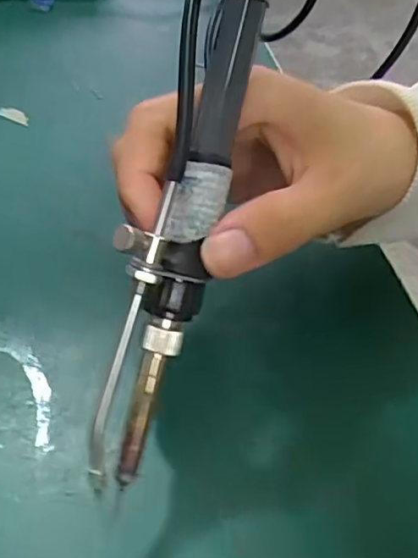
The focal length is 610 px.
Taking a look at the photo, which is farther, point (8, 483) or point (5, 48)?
point (5, 48)

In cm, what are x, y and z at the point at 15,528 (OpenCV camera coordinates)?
(-7.3, 9.3, 23.1)

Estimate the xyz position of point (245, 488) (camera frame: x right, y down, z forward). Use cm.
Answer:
(1.4, 8.2, 24.8)

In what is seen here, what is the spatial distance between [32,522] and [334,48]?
59.46 inches

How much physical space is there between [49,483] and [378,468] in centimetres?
13.5

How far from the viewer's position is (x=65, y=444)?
249mm

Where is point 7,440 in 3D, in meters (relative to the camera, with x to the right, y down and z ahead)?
(-0.082, 0.066, 0.249)

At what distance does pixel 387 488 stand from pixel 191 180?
0.159m

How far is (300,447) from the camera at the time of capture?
0.263m

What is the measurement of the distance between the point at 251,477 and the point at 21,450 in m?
0.093

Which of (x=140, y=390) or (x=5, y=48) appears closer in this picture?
(x=140, y=390)

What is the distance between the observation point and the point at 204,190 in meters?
0.183

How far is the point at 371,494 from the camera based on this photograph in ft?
0.851

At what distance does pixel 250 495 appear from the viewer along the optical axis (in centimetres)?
24.7

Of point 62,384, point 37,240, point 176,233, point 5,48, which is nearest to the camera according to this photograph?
point 176,233

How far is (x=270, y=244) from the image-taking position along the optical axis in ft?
0.600

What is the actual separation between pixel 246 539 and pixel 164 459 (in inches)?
1.67

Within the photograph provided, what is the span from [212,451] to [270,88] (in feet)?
0.477

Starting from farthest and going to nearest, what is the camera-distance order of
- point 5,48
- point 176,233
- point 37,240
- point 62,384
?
point 5,48 > point 37,240 > point 62,384 > point 176,233

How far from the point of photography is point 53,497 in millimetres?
239

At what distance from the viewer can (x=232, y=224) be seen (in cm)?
18.3

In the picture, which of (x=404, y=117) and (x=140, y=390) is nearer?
(x=140, y=390)

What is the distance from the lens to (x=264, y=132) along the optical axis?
7.84 inches
